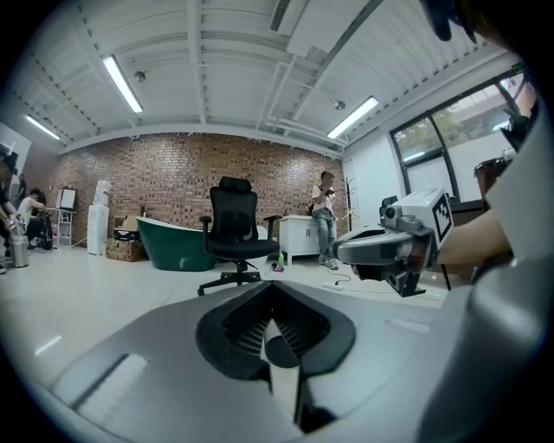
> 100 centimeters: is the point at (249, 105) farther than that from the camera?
Yes
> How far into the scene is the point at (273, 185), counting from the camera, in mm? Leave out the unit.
2538
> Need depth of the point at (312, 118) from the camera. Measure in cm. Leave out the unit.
235
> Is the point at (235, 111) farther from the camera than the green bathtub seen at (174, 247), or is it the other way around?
point at (235, 111)
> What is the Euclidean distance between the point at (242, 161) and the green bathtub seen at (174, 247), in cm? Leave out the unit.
190
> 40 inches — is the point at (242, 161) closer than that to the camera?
No
